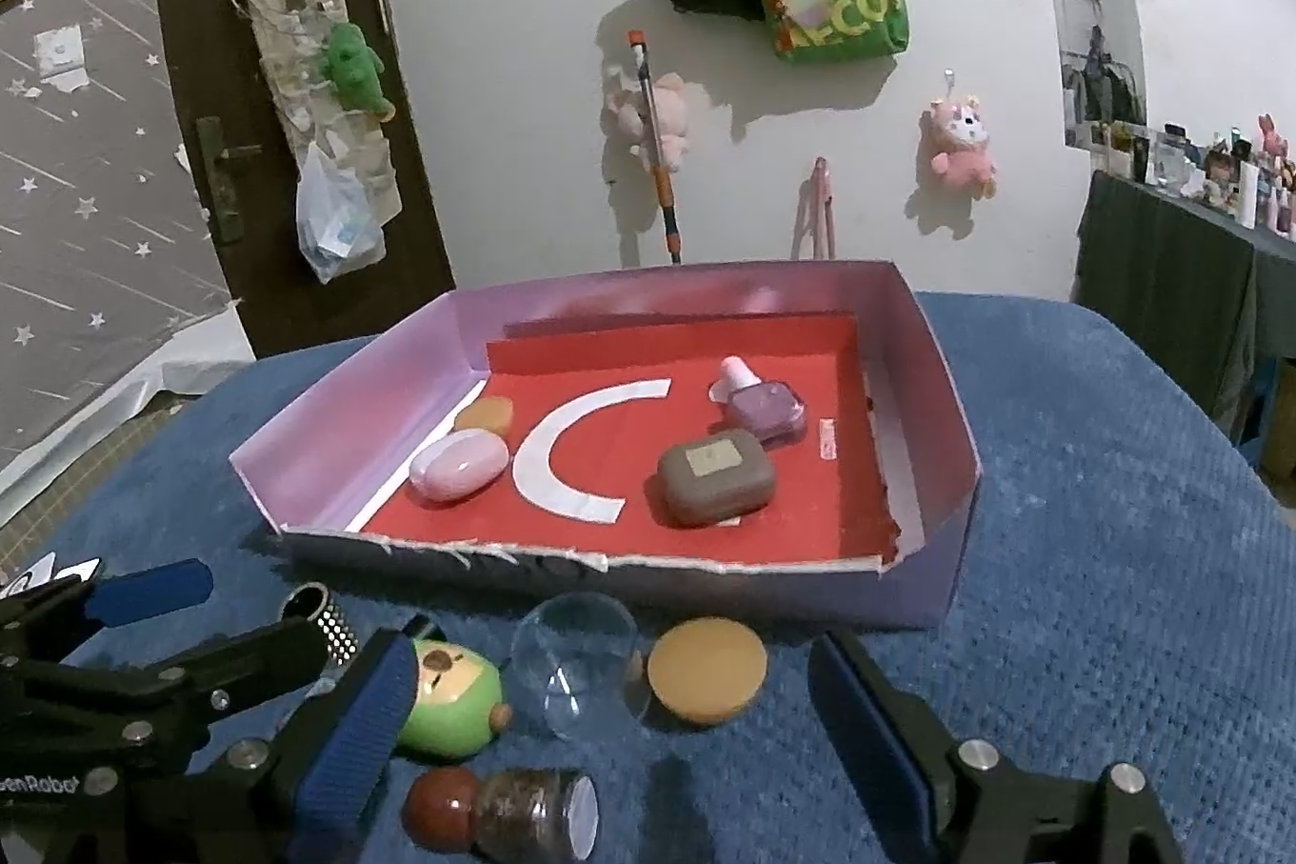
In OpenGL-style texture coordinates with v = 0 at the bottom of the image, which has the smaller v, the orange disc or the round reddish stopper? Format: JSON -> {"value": "the round reddish stopper"}
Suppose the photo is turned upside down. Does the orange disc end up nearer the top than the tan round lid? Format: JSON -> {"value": "no"}
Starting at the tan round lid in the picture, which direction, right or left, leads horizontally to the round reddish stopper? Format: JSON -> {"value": "left"}
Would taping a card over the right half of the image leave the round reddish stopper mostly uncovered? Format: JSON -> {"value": "yes"}
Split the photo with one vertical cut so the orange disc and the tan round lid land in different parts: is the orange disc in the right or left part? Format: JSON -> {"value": "left"}
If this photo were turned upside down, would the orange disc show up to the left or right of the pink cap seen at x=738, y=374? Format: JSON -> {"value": "right"}
